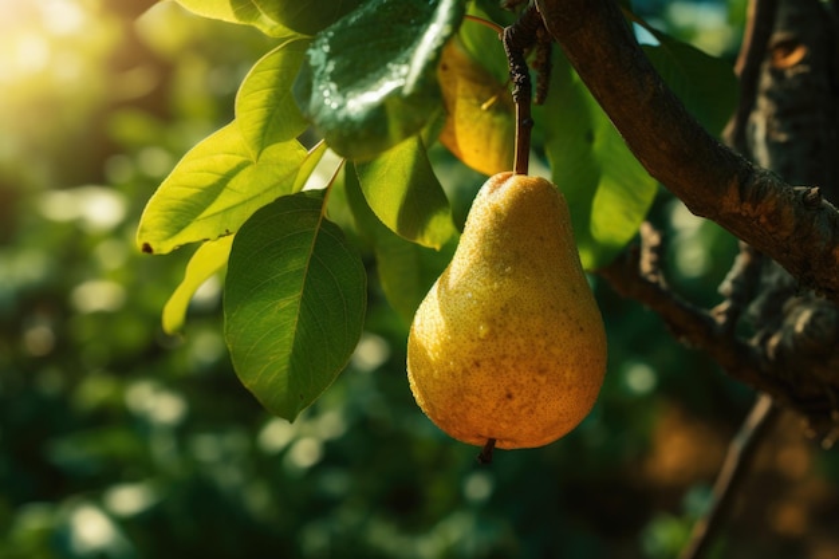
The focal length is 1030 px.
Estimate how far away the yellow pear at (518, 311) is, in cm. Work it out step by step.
Endpoints: (506, 172), (506, 448)
Real size ≈ 14.3 cm
Apparent size = 448 - 172 = 276 px
Distance from the camera = focal length × real size / apparent size = 1030 × 14.3 / 276 = 53.4 cm
